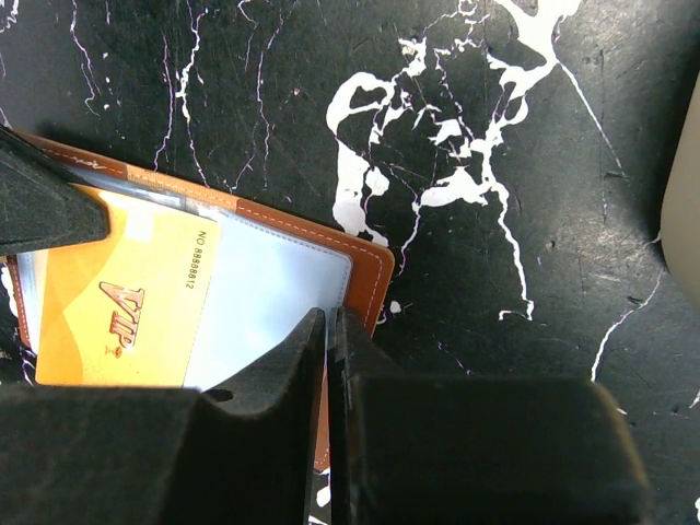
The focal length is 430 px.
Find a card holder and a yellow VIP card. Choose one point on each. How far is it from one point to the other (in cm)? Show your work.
Card holder: pixel (370, 261), depth ≈ 14.1 cm
Yellow VIP card: pixel (125, 294), depth ≈ 16.2 cm
Offset in the image plane ≈ 9.3 cm
Depth offset = 16.2 - 14.1 = 2.1 cm
Total distance = sqrt(offset in the image plane^2 + depth offset^2) = sqrt(9.3^2 + 2.1^2) = 9.5 cm
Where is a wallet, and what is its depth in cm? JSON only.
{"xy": [276, 256], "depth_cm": 15.0}
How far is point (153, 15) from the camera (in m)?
0.132
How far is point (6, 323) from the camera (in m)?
0.221
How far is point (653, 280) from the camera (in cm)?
11.9
